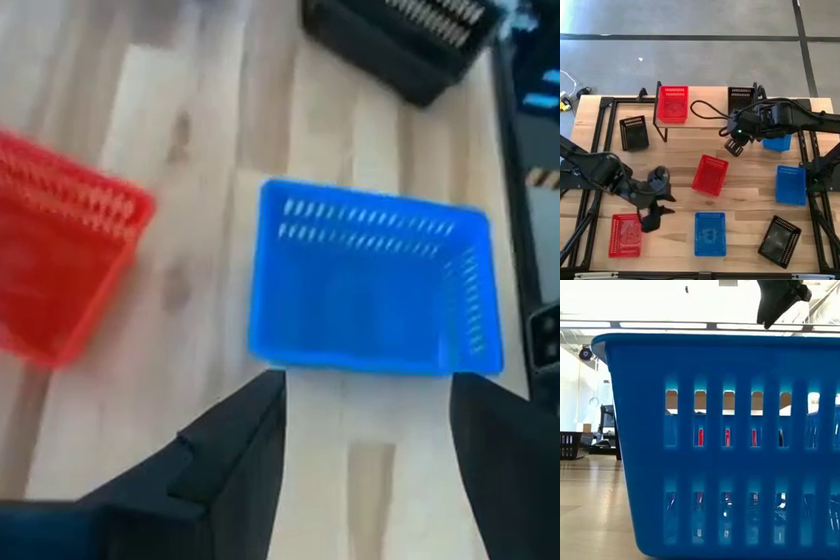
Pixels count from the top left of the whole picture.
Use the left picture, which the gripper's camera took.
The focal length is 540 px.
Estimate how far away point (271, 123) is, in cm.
43.1
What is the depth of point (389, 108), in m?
0.467
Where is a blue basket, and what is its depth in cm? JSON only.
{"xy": [374, 299], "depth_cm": 39.1}
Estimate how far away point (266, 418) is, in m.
0.083
